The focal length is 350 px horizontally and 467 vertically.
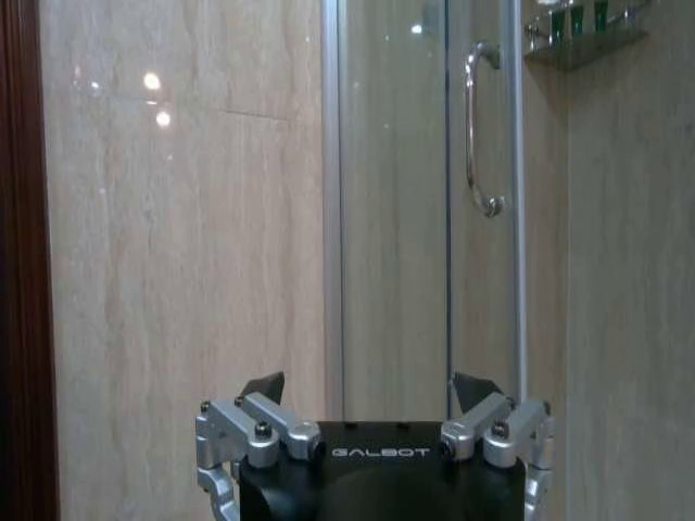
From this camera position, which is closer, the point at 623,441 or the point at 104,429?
the point at 104,429

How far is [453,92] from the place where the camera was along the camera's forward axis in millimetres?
456

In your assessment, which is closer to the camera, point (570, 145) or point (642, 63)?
point (642, 63)

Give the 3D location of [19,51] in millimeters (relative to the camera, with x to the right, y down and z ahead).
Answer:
(-552, -263, 582)

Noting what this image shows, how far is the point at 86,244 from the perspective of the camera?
24.96 inches

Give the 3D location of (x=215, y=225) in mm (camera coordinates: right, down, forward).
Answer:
(-282, -60, 722)

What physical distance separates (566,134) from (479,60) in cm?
92.9

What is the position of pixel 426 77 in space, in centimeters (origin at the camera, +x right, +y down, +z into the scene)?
(10.7, -20.4, 51.4)

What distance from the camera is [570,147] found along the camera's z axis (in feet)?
3.805

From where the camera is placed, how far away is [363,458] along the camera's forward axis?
0.424ft

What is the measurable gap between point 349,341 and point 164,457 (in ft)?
1.348

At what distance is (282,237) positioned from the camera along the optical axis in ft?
2.556

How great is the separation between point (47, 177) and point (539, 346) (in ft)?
4.186

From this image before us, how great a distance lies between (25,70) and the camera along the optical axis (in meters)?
0.585

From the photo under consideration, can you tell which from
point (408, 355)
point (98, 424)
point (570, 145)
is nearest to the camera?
point (408, 355)

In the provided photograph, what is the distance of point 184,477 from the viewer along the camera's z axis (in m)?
0.707

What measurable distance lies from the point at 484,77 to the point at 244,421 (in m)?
0.413

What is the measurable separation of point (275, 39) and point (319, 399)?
61.2 cm

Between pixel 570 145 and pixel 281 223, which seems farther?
pixel 570 145

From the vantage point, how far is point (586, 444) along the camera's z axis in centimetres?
110.8

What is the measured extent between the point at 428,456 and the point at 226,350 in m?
0.677

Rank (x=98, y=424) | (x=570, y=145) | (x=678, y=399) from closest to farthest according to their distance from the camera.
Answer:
(x=98, y=424), (x=678, y=399), (x=570, y=145)

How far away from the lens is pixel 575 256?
3.759 ft
